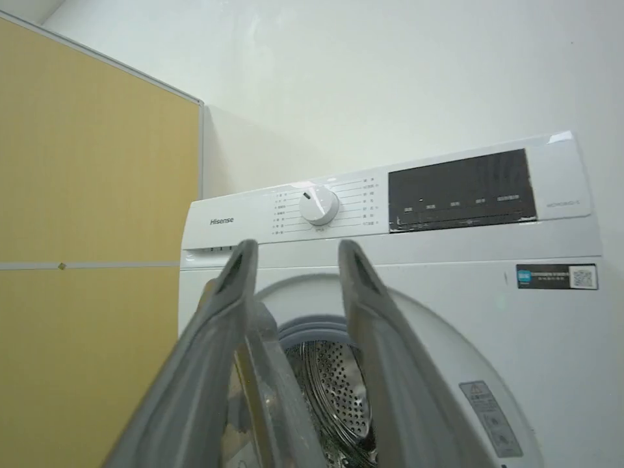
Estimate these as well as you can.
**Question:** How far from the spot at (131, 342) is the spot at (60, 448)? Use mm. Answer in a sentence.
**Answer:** It's about 335 mm.

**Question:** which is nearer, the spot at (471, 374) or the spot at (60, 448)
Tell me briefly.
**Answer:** the spot at (471, 374)

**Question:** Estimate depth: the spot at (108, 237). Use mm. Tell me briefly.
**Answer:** Looks like 984 mm.

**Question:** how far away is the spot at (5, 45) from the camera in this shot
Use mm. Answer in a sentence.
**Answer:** It's 762 mm away.

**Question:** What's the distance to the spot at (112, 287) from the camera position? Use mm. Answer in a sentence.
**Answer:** I'd say 988 mm.

